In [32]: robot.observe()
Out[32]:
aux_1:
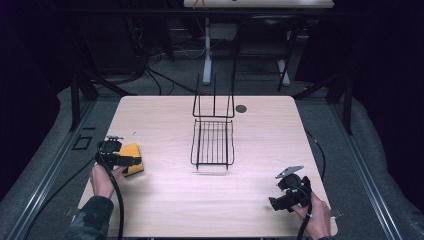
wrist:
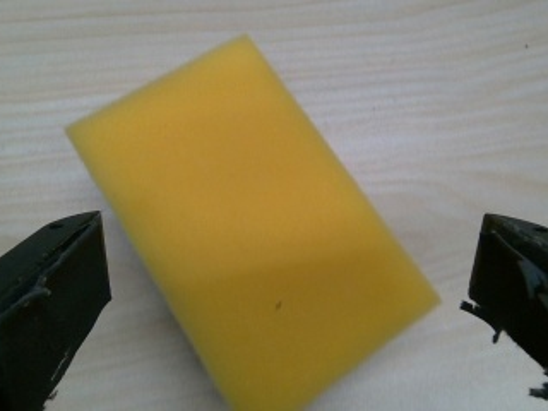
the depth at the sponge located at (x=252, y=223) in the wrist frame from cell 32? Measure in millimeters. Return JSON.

{"result_mm": 111}

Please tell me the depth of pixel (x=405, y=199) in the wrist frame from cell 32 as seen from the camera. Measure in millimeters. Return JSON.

{"result_mm": 156}

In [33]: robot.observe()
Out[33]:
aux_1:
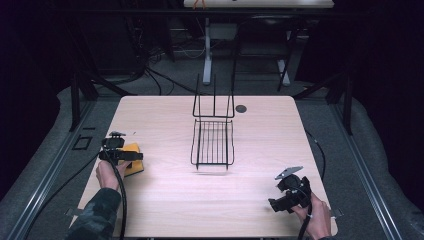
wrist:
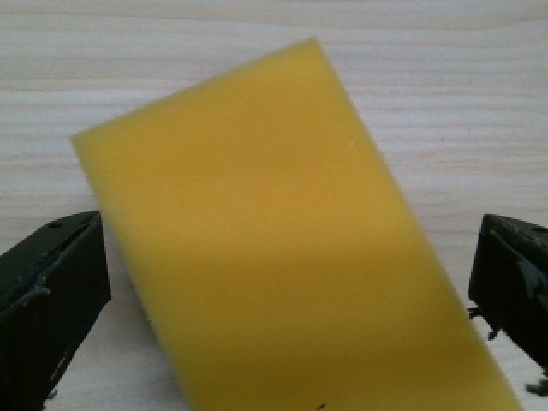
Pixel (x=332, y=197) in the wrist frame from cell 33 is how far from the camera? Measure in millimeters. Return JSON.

{"result_mm": 90}

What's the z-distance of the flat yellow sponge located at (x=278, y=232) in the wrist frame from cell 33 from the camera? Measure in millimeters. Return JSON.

{"result_mm": 88}

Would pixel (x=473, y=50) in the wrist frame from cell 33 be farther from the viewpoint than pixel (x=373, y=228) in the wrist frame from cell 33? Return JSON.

{"result": true}

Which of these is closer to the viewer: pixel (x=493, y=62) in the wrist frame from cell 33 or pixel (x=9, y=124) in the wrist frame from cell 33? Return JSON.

{"result": "pixel (x=9, y=124) in the wrist frame from cell 33"}

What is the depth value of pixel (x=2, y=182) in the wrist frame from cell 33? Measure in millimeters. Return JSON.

{"result_mm": 114}

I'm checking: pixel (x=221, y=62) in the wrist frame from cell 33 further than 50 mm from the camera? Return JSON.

{"result": true}

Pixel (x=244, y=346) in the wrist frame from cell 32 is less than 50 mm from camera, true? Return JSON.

{"result": false}

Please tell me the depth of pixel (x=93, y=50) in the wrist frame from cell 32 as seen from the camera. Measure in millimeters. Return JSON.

{"result_mm": 157}

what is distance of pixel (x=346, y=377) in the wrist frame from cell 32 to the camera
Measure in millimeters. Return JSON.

{"result_mm": 136}

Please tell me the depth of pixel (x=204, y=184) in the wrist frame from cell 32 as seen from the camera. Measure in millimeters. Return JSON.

{"result_mm": 113}

